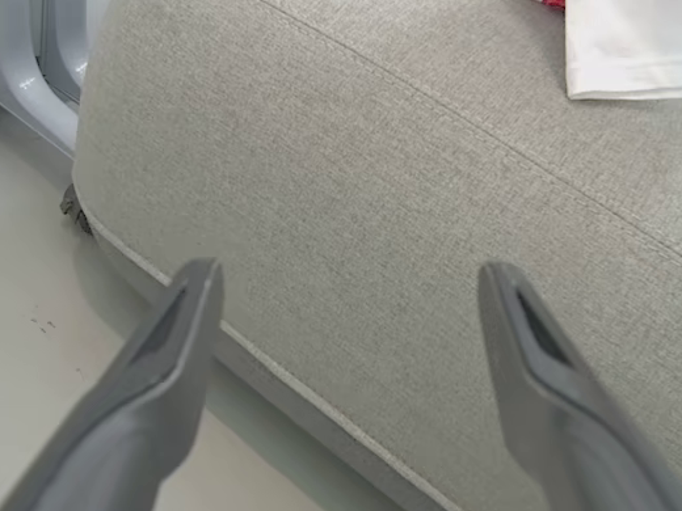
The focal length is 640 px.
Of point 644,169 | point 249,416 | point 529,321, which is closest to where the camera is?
point 529,321

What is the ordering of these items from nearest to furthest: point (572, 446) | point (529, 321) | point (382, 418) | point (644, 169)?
1. point (572, 446)
2. point (529, 321)
3. point (644, 169)
4. point (382, 418)

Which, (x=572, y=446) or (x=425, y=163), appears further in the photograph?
(x=425, y=163)

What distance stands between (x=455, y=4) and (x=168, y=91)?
7.43 inches

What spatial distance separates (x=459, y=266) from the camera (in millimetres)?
345

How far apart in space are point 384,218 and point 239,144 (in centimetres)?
10.5

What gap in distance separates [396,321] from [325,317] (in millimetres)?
52

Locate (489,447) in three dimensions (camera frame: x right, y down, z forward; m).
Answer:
(0.088, 0.113, 0.369)

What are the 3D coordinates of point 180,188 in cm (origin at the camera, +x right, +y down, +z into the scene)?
(-10.8, -4.6, 43.2)

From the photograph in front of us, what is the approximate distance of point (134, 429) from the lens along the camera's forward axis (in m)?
0.08

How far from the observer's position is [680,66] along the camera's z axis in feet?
1.16

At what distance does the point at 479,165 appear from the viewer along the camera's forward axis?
0.34 meters

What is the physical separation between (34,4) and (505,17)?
52.0 cm

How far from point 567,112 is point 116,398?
0.32 metres

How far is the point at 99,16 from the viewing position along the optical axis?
0.76 meters

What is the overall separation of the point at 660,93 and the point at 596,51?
4.5cm

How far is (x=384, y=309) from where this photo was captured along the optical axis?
376 mm

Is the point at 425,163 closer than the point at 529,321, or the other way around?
the point at 529,321

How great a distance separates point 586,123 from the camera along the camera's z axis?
34.7cm

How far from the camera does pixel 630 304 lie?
315 millimetres

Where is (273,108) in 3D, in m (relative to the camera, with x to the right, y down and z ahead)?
(-0.039, -0.087, 0.380)

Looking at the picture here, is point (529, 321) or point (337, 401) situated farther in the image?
point (337, 401)

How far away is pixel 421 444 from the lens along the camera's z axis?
40.1cm
